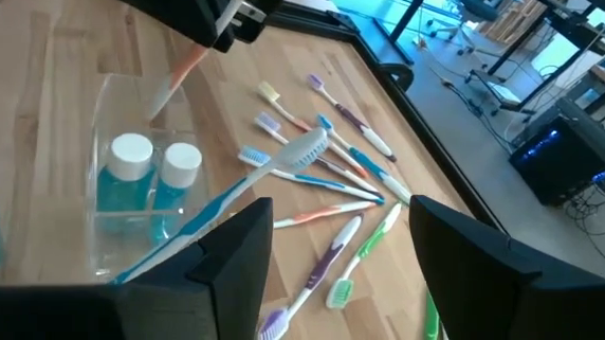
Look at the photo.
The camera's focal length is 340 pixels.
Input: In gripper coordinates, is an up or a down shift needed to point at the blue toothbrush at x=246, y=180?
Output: Move the gripper down.
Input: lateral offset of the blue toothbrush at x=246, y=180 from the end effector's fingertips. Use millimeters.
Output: About 51 millimetres left, I think.
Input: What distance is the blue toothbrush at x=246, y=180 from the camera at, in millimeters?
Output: Its depth is about 204 millimetres.
